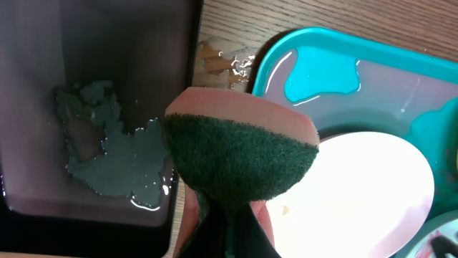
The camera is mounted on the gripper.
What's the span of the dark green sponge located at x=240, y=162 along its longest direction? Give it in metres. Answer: around 0.049m
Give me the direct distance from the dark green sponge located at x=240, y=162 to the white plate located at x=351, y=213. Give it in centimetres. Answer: around 25.2cm
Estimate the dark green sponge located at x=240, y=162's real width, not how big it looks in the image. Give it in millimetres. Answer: around 30mm
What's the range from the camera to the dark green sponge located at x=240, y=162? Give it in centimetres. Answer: around 8.1cm
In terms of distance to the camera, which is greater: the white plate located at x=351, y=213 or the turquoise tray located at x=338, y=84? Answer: the white plate
